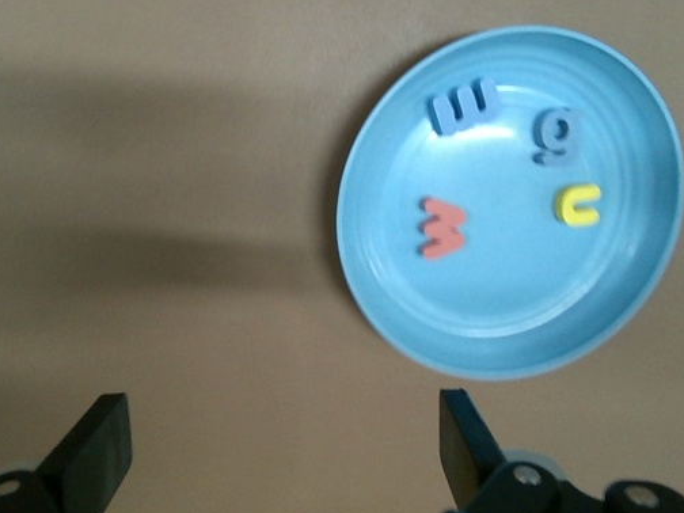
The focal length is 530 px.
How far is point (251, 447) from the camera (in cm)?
32.5
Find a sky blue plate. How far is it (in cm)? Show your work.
Position in the image: (527, 285)
Opposite edges: (429, 366), (592, 39)
Size in the image = √((592 - 429)² + (366 - 39)²) = 365 px
Real size ≈ 19.6 cm
Distance from the camera = focal length · real size / size in the image = 530 · 19.6 / 365 = 28.5 cm
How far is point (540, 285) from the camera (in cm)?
31.3
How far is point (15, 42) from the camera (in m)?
0.26
